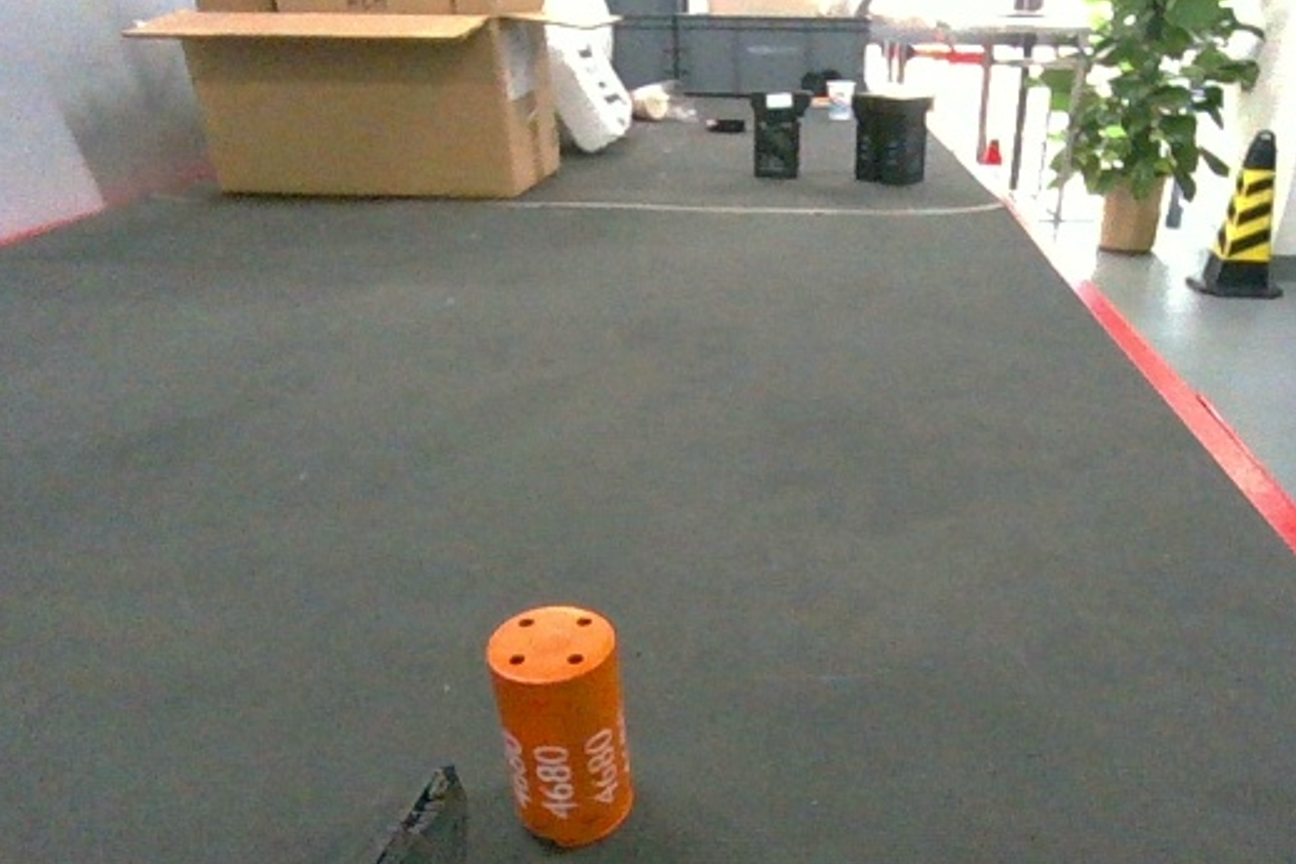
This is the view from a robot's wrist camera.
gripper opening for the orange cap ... 4.1 cm
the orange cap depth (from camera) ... 34.1 cm
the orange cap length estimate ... 8.9 cm
